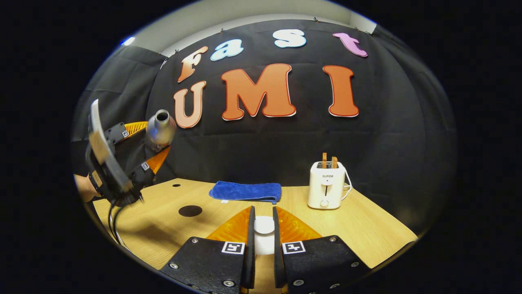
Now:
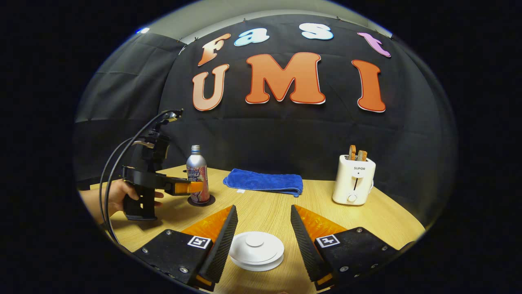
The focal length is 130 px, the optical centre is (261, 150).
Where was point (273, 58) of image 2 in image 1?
[246, 72]
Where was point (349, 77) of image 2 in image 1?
[320, 84]
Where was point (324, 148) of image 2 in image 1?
[299, 156]
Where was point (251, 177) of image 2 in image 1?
[234, 187]
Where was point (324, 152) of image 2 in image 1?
[299, 159]
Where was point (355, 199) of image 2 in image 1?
[327, 204]
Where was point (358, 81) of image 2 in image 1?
[329, 88]
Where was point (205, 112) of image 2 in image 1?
[187, 130]
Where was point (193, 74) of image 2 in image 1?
[174, 90]
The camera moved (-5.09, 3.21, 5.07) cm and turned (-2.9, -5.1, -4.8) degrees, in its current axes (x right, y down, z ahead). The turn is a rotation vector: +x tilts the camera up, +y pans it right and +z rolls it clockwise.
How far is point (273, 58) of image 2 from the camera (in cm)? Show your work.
Match in image 1: (246, 72)
Lens distortion: too large to triangulate
Depth ~ 49.3 cm
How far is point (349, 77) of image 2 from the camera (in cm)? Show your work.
Match in image 1: (320, 84)
Lens distortion: too large to triangulate
Depth ~ 39.1 cm
